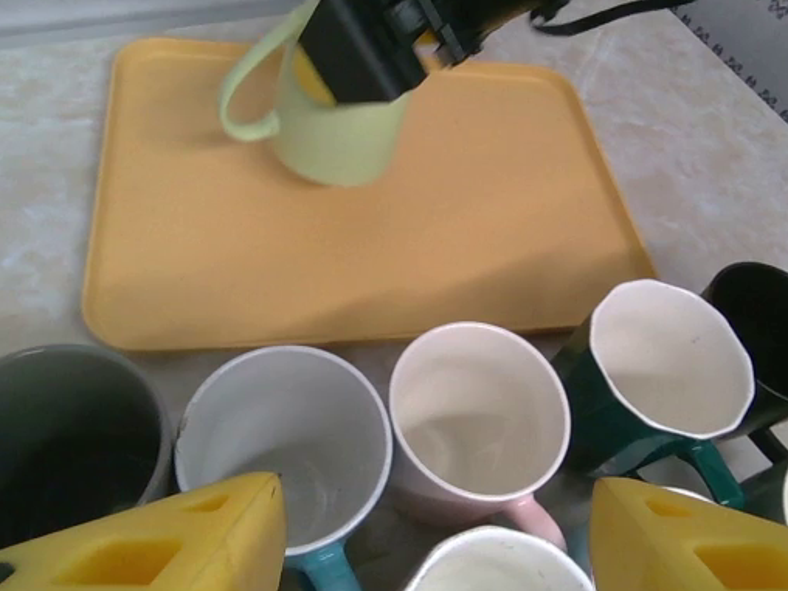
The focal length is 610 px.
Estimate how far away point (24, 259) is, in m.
0.358
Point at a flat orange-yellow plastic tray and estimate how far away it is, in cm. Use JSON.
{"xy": [476, 231], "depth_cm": 44.7}
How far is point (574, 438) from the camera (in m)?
0.310
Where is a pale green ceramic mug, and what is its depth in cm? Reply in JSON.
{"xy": [338, 138], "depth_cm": 36.8}
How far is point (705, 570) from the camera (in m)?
0.064
